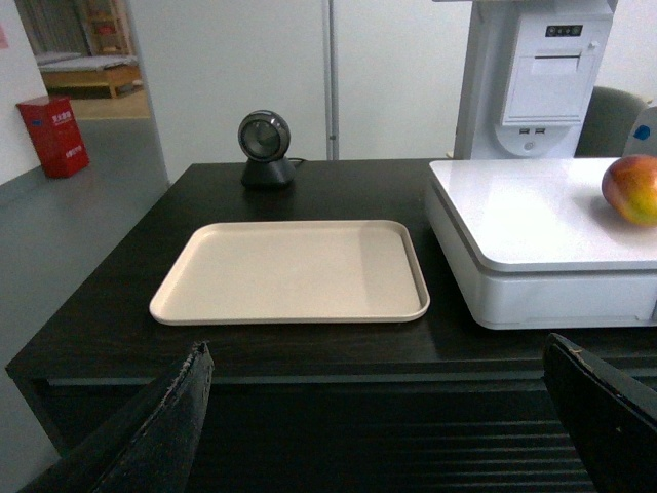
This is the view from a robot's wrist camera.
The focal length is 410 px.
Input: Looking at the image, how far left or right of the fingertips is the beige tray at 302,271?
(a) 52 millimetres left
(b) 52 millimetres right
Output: a
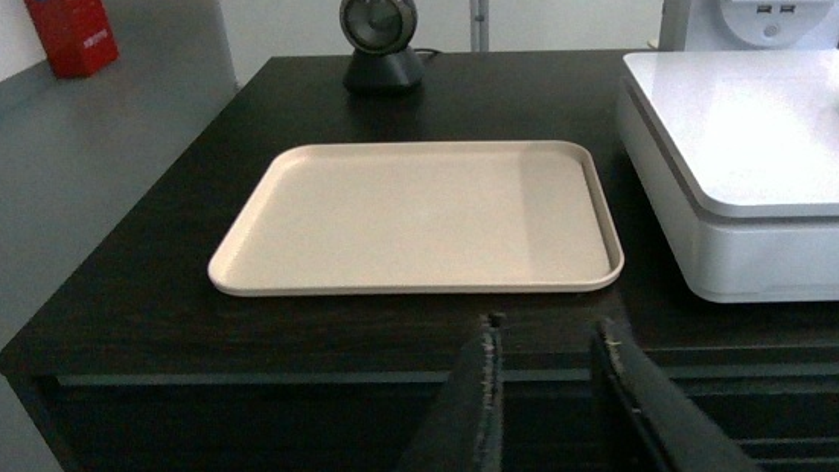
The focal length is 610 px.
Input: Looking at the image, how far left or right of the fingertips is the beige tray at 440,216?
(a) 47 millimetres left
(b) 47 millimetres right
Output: a
